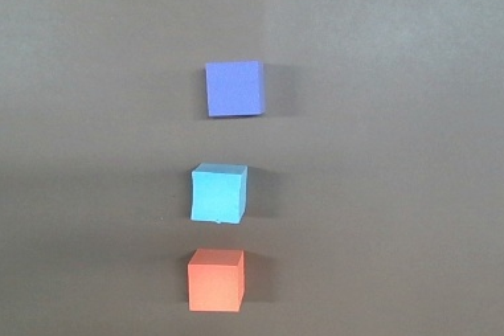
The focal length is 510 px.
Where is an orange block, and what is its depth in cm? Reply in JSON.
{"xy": [214, 271], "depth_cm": 62.1}
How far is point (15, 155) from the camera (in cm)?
68.0
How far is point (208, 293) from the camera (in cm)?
62.6
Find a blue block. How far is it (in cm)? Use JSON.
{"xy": [218, 183], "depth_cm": 59.9}
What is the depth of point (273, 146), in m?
0.648
